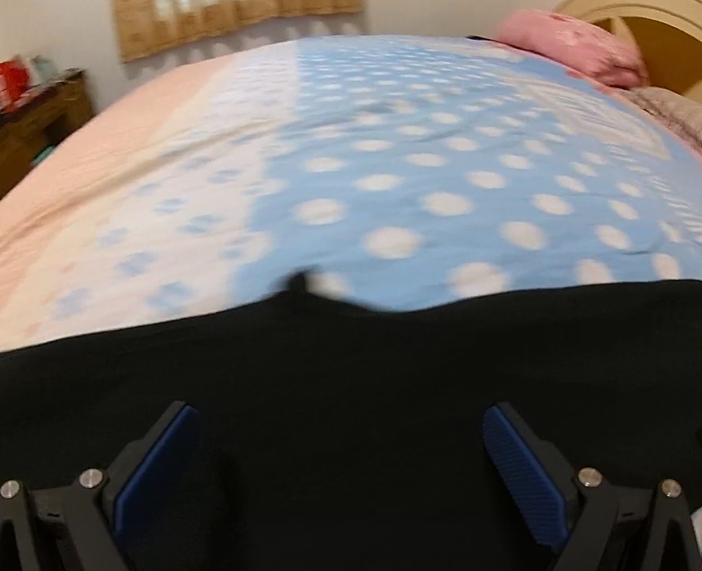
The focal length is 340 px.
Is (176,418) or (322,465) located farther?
(322,465)

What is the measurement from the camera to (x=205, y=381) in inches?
5.23

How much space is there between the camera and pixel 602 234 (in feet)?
0.687

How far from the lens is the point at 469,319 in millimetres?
151

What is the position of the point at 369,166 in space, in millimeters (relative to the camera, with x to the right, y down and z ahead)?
(16, -100, 274)

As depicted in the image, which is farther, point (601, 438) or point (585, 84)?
point (585, 84)

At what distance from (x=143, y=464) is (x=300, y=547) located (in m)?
0.060

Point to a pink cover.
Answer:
[44,218]

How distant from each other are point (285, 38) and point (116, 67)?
1.156 meters

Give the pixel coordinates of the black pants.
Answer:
[328,402]

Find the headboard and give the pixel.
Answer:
(684, 29)

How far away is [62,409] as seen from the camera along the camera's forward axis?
11.6 centimetres

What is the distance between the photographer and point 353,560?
85 mm

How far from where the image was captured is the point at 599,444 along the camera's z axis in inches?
4.19

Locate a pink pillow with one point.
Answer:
(573, 45)

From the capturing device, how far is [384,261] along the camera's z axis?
196 millimetres

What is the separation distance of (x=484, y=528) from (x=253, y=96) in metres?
0.579

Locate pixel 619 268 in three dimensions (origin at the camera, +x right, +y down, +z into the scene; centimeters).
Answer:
(18.9, -1.6, 18.6)

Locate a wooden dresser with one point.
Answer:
(10, 146)

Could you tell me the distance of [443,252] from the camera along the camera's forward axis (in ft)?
0.652

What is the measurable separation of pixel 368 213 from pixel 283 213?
59 millimetres
